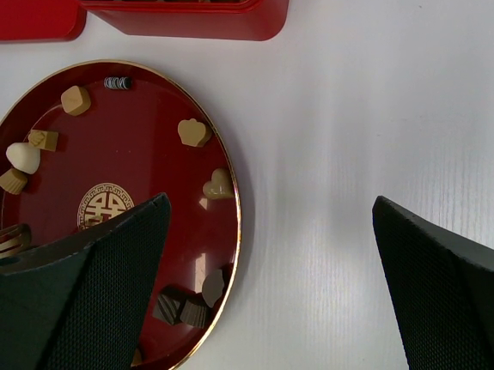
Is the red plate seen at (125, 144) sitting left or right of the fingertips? Left
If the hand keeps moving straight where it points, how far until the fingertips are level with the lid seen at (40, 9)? Approx. 11 inches
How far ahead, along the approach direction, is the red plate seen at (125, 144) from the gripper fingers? Approx. 6 inches
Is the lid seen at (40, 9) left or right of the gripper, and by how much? Left by 10 inches
